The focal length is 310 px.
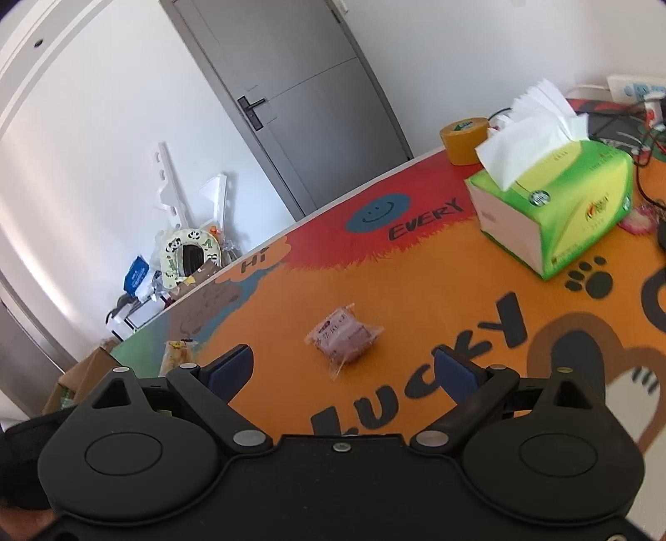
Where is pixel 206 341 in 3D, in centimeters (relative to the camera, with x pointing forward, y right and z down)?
(37.0, -17.4, 8.6)

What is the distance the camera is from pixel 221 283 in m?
0.50

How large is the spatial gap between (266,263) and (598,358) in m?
0.43

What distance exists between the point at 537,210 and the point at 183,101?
1898mm

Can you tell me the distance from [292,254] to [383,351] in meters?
0.25

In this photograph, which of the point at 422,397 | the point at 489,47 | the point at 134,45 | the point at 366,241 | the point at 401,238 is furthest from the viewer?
the point at 134,45

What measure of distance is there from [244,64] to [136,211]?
3.702ft

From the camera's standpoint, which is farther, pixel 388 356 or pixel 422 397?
pixel 388 356

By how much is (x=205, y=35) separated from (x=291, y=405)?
1.95m

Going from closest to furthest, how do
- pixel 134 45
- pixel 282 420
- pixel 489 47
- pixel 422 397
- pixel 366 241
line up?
pixel 422 397
pixel 282 420
pixel 366 241
pixel 489 47
pixel 134 45

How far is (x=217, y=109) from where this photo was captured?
150.9 centimetres

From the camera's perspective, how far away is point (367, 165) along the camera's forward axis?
73.25 inches

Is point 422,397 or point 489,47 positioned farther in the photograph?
point 489,47

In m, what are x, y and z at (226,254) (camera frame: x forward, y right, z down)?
(1.735, -0.671, -0.121)

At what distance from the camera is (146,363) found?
0.41 meters

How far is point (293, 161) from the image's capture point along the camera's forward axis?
1.75m

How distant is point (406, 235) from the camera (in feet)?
1.10

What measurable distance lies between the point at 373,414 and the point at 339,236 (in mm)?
262

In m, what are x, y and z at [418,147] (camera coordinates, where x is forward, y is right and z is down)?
(1.679, 0.445, -0.742)

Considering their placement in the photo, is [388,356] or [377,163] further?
[377,163]

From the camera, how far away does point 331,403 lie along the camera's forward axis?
0.21 metres

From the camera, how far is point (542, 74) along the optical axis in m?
0.52

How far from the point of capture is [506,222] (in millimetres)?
210
